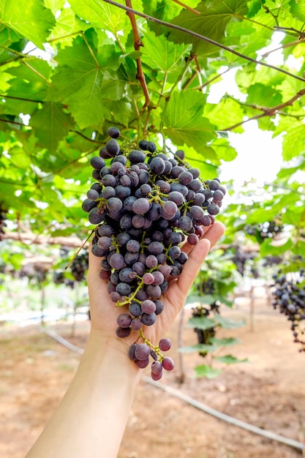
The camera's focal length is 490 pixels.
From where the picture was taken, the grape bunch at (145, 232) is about 430mm away.
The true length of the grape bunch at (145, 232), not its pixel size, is 207mm.
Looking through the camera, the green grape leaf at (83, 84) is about 502mm away.
